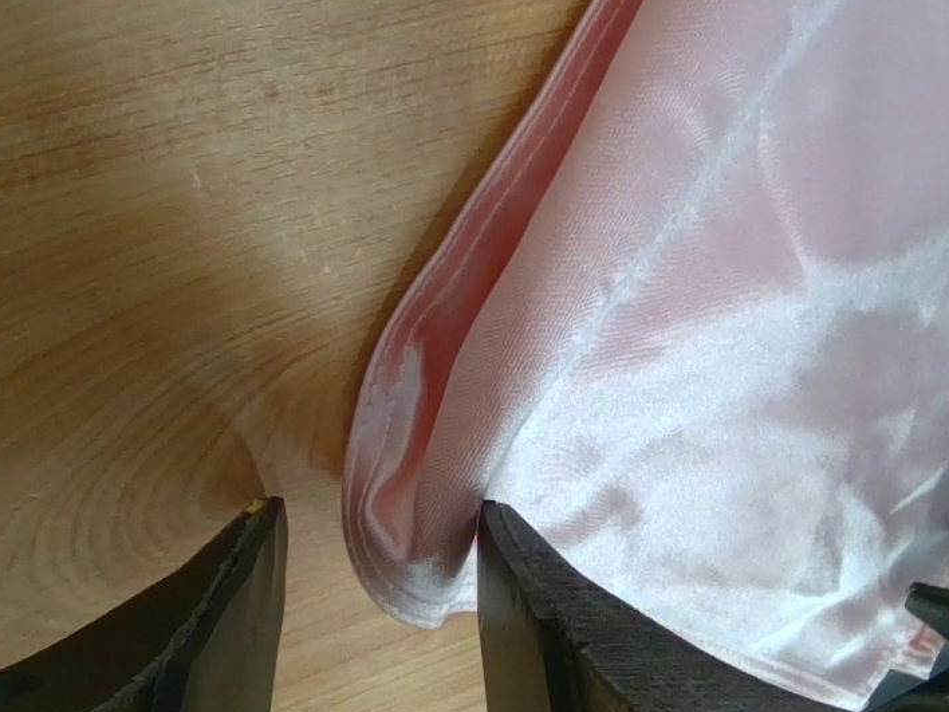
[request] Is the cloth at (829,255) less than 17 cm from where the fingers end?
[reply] yes
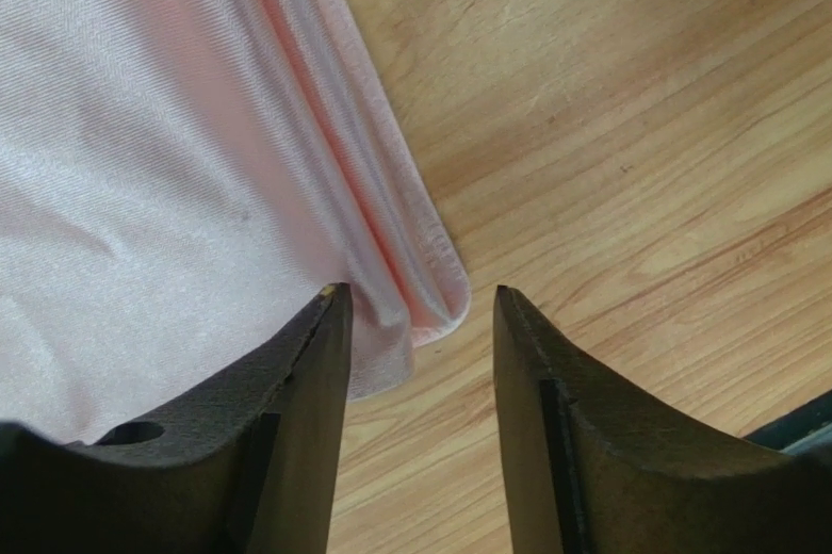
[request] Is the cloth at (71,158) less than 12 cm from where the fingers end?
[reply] yes
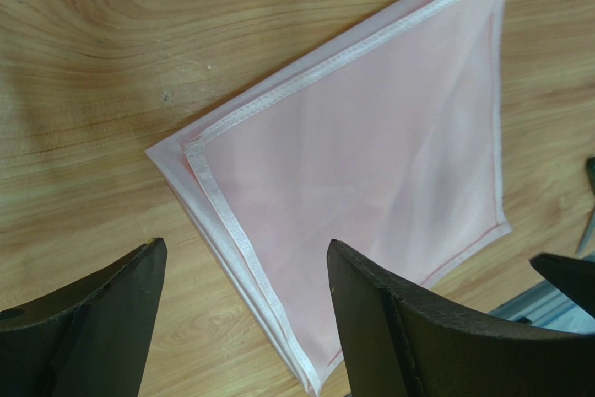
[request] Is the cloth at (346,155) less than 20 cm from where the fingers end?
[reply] yes
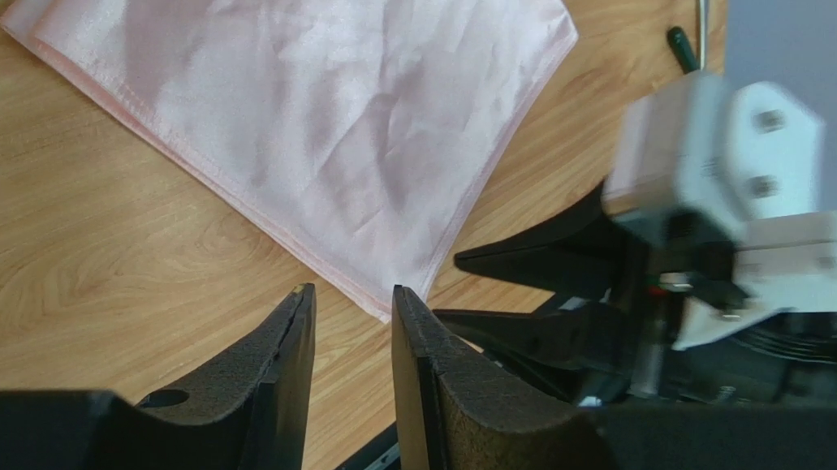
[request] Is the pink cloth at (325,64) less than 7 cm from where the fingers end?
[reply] no
